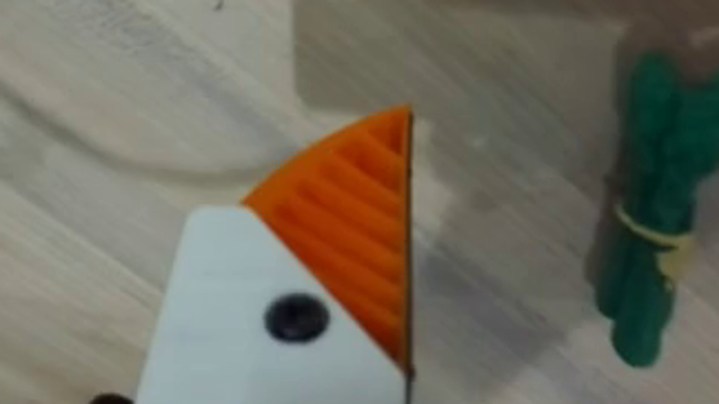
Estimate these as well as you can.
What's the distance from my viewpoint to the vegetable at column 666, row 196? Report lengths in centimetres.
23 cm.
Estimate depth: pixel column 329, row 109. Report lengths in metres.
0.24 m.
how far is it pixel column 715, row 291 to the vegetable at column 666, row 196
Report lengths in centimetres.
4 cm.
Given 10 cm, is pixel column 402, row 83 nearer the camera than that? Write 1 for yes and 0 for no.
0
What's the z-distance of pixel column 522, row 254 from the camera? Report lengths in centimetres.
26 cm.
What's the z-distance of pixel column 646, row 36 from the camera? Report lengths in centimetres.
22 cm.
